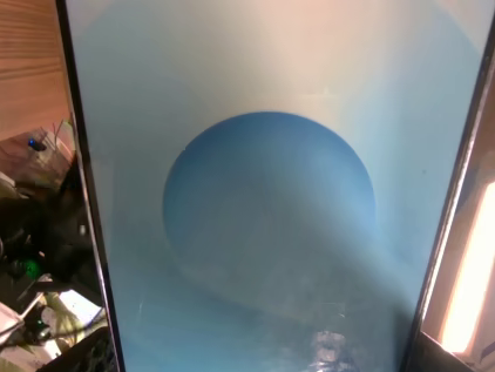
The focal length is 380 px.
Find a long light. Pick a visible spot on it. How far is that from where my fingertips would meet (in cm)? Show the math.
Where the fingertips would meet: pixel (257, 346), depth ≈ 9.5 cm
Long light: pixel (472, 270), depth ≈ 209.7 cm
Ahead = object depth - fingertip depth = 209.7 - 9.5 = 200.2 cm
Right of the fingertips ≈ 117.2 cm
Down from the fingertips ≈ 28.9 cm
Straight-line distance = √(ahead² + right² + down²) = √(200.2² + 117.2² + 28.9²) = 233.8 cm
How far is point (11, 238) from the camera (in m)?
0.43
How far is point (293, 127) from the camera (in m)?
0.07
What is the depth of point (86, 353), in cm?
7.6
